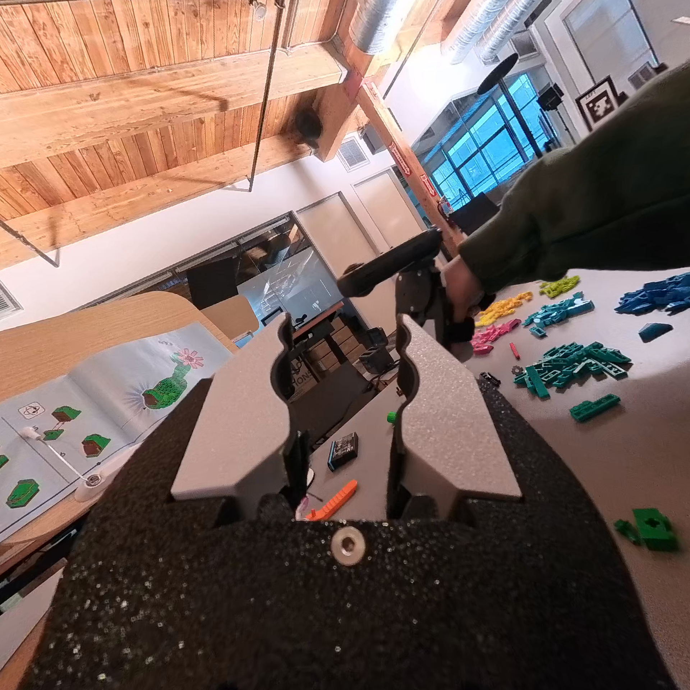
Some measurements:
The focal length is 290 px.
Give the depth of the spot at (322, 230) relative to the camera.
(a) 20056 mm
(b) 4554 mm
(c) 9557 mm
(b) 4554 mm
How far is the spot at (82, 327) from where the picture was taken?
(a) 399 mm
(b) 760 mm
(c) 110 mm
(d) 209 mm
(a) 399 mm
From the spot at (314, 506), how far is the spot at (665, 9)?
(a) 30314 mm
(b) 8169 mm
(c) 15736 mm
(b) 8169 mm
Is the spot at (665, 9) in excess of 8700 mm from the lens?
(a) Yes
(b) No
(b) No
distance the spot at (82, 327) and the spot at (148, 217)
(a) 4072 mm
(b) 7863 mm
(a) 4072 mm
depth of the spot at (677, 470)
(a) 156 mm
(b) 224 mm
(a) 156 mm
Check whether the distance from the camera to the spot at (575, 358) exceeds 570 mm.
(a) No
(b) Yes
(a) No
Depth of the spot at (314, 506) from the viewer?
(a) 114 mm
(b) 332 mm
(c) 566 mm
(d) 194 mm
(b) 332 mm
